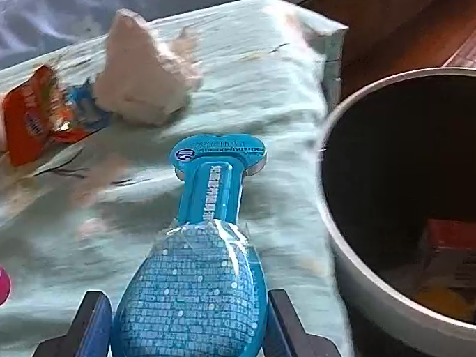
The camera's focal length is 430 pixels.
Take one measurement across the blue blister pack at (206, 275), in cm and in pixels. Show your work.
True span ≈ 3.6 cm
Endpoints: (140, 265), (265, 284)
Apparent span = √((265 − 140)² + (284 − 265)²) = 126 px
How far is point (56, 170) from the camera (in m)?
0.274
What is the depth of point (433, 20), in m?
1.120
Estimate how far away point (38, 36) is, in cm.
55.2
